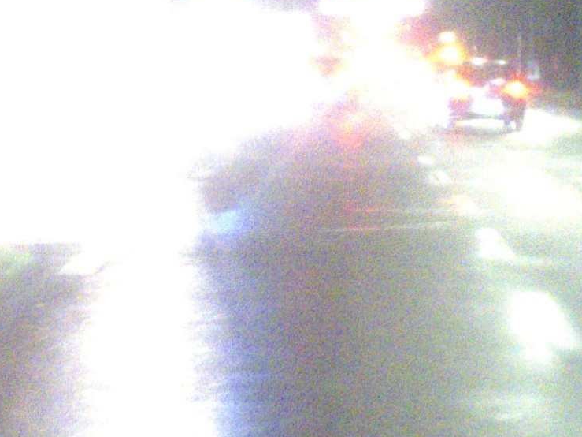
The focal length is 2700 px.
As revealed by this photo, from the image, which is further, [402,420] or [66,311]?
[66,311]

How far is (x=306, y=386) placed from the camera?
1302 centimetres

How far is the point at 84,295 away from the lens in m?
17.8

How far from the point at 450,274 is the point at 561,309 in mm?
2341

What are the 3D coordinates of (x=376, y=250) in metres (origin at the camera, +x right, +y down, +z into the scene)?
(0.67, 0.25, 21.18)

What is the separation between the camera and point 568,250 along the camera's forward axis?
2096 cm

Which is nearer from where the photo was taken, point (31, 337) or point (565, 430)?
point (565, 430)

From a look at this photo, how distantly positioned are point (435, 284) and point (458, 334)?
3361mm

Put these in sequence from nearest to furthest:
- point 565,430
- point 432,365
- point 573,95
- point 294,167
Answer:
1. point 565,430
2. point 432,365
3. point 294,167
4. point 573,95

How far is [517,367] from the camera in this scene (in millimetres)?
13688

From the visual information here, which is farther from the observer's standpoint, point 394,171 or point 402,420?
point 394,171

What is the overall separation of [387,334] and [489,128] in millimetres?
42176

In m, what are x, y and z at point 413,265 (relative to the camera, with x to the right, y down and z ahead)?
(0.89, 0.34, 19.66)

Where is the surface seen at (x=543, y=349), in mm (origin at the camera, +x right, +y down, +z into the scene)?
(1365, 707, 14607)

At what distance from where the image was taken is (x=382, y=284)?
60.3 ft

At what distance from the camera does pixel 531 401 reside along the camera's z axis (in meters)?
12.5

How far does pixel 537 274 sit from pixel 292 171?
2362 centimetres

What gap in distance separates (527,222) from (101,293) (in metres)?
7.69

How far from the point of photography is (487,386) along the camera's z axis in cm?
1281

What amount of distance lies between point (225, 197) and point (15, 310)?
2703 centimetres

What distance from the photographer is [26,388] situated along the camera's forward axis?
1265cm

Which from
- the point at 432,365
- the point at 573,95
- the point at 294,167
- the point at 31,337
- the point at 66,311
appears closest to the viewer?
the point at 432,365

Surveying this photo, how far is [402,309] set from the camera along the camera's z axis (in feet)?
54.3
